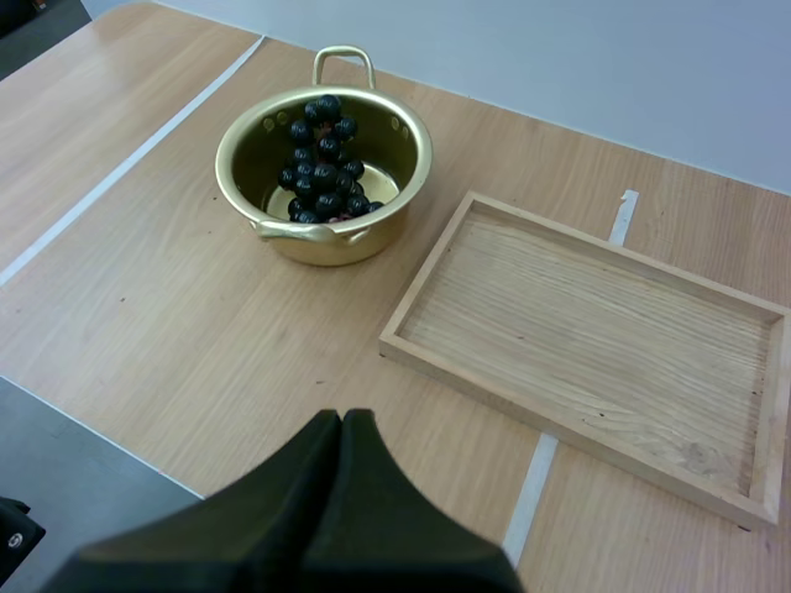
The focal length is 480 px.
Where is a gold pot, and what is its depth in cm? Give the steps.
Pixel: (391, 145)
Edges: (272, 96), (391, 240)
Apparent size = √((391 - 272)² + (240 - 96)²) = 187 px
Physical size ≈ 16.1 cm
Distance = focal length · physical size / apparent size = 480 · 16.1 / 187 = 41.3 cm
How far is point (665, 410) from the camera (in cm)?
32.6
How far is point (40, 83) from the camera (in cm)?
53.2
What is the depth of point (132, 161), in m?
0.47
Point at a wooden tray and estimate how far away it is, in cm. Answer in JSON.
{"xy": [655, 367], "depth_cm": 34.2}
